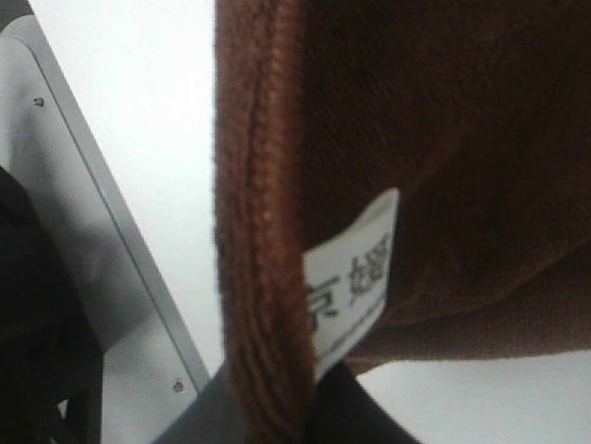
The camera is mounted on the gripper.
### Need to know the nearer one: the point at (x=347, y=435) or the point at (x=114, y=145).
the point at (x=347, y=435)

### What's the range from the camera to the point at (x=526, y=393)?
175 millimetres

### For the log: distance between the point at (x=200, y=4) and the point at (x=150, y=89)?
36 millimetres

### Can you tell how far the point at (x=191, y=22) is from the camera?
193 millimetres

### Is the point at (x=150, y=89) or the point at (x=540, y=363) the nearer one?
the point at (x=540, y=363)

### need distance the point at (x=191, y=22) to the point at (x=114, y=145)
56 millimetres

